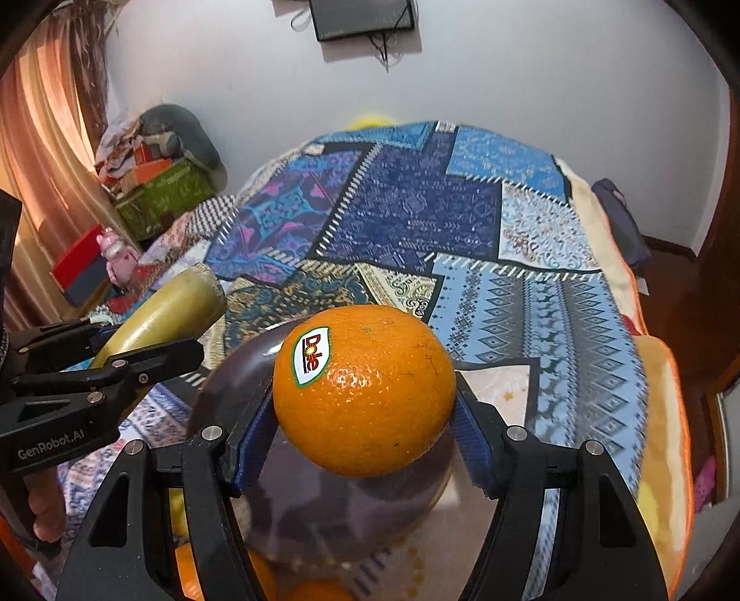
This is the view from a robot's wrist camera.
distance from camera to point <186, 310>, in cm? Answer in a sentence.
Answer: In this image, the depth of point <186, 310> is roughly 12.6 cm.
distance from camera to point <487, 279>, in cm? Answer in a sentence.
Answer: In this image, the depth of point <487, 279> is roughly 26.1 cm.
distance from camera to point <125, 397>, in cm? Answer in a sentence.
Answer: In this image, the depth of point <125, 397> is roughly 7.9 cm.
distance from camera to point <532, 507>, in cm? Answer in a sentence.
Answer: In this image, the depth of point <532, 507> is roughly 4.4 cm.
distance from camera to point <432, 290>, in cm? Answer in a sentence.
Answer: In this image, the depth of point <432, 290> is roughly 26.6 cm.
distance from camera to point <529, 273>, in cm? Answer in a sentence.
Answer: In this image, the depth of point <529, 273> is roughly 25.5 cm.
